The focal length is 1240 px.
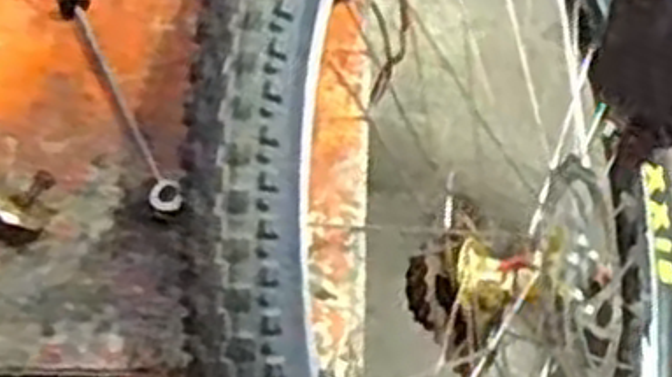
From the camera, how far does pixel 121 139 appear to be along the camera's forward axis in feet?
2.139

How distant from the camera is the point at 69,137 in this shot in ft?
2.148

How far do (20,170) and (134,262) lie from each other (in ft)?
0.268

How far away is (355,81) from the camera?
662 millimetres

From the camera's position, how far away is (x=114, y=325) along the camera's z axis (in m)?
0.590

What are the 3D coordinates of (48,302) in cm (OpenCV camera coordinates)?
(-13.9, 5.5, 59.8)

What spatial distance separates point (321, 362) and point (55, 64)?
23.4cm

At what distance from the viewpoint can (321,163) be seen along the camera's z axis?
64.6 cm

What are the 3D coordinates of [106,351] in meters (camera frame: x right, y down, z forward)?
(-0.108, 0.077, 0.582)

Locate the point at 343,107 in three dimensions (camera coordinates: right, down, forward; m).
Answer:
(0.004, -0.042, 0.655)

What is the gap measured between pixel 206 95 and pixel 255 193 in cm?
5.2

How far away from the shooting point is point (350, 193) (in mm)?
641

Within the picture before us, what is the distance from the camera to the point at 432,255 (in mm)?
780

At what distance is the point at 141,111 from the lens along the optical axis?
663 mm

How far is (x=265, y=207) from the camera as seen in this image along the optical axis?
51.9cm
